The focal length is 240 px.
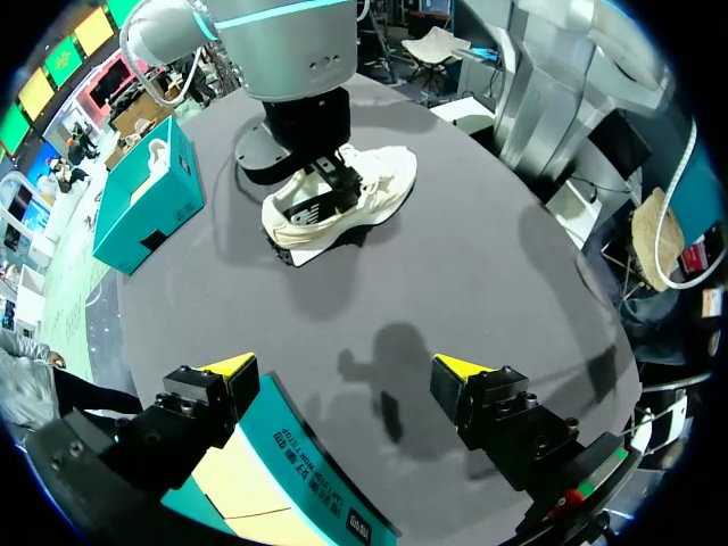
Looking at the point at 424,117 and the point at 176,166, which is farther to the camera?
the point at 424,117

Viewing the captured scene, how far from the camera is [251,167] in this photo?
0.190 m

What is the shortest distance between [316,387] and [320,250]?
21.3cm

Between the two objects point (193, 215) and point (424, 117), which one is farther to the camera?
point (424, 117)

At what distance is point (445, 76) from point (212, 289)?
2.691 metres

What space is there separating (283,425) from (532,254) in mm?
488

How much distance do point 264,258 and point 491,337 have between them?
39.5cm

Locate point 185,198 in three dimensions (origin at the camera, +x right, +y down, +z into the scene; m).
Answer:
(-0.368, -0.160, 0.408)

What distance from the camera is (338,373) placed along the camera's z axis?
1.059ft

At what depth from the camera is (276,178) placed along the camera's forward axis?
20.8cm

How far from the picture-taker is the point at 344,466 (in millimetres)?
269

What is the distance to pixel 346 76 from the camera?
0.132 meters

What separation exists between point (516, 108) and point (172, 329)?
1.078 metres

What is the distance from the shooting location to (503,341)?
1.026ft

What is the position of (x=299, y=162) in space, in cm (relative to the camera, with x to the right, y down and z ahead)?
(-5.4, -10.5, 20.8)

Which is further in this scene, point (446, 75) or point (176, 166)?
point (446, 75)

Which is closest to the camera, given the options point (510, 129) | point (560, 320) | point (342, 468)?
point (342, 468)

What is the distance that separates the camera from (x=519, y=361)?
0.298 m

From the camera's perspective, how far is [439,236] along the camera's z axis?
0.383 m

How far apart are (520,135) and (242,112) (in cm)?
90.3

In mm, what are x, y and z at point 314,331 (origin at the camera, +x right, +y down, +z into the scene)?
(-62, 88, 347)

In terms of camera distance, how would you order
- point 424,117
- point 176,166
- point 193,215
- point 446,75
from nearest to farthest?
point 176,166 → point 193,215 → point 424,117 → point 446,75

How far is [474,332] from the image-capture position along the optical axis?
32.4cm
